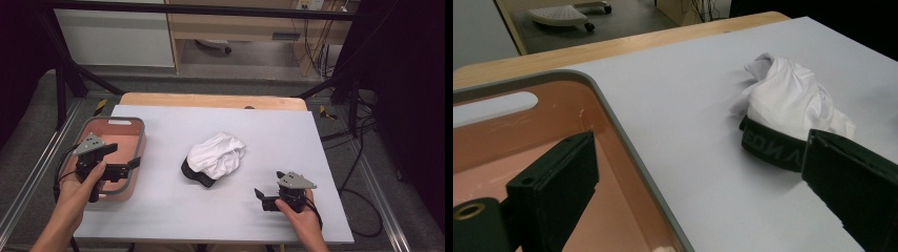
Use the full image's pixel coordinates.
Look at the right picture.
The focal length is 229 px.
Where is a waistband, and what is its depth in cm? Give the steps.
Pixel: (769, 143)
Edge pixels: (764, 161), (777, 131)
Apparent size = sqrt((777 - 764)^2 + (161 - 131)^2) = 33 px
Actual size ≈ 3.5 cm
Distance from the camera = focal length * actual size / apparent size = 229 * 3.5 / 33 = 24.3 cm
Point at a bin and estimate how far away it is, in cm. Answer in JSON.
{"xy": [624, 140], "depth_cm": 17.6}
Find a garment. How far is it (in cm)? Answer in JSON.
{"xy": [793, 100], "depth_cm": 27.2}
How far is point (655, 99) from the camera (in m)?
0.346
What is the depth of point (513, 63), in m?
0.404
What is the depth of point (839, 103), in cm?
38.0
